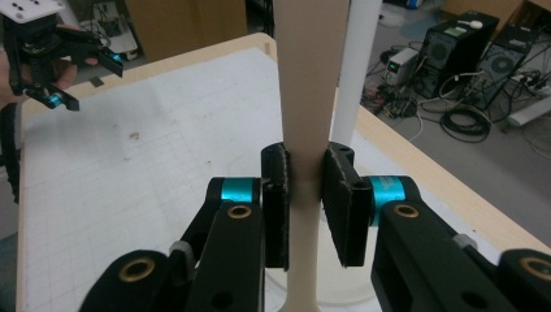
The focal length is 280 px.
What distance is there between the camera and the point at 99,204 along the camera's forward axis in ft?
1.309

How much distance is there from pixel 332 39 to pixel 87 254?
402 mm

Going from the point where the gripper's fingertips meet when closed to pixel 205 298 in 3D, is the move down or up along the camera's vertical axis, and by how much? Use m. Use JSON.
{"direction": "down", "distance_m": 0.016}

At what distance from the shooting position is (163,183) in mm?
420

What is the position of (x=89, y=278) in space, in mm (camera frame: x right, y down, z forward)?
(-218, 144, 328)

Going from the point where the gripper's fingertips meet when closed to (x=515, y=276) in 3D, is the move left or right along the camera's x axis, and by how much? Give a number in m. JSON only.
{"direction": "right", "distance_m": 0.035}

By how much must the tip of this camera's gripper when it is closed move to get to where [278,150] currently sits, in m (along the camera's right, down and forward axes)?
(-0.008, -0.008, -0.017)

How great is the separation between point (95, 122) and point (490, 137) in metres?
1.641

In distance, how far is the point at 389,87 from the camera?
1629 mm

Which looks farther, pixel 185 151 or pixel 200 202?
pixel 185 151

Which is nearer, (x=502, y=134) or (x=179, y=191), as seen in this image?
(x=179, y=191)

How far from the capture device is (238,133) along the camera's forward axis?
0.491m

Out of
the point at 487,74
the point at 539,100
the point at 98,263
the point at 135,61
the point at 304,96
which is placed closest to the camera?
the point at 304,96

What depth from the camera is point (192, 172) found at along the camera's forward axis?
43.4cm

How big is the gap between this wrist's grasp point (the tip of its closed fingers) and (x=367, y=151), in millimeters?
364

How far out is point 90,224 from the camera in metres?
0.378

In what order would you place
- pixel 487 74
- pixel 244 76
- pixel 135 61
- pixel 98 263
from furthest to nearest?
pixel 135 61 > pixel 487 74 > pixel 244 76 > pixel 98 263

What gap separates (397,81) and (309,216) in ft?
5.588

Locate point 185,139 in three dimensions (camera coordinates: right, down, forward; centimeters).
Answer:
(-15.4, -2.7, 48.5)

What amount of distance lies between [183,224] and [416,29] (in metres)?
2.379

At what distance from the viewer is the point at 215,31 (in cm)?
191.4

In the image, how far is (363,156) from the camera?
44.1 cm

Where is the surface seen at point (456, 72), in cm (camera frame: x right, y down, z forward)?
(95.3, -43.8, 147.1)

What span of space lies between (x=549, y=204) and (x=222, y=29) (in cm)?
196.9

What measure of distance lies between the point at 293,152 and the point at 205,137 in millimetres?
413

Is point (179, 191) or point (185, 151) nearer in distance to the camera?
point (179, 191)

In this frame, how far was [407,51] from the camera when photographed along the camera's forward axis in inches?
64.57
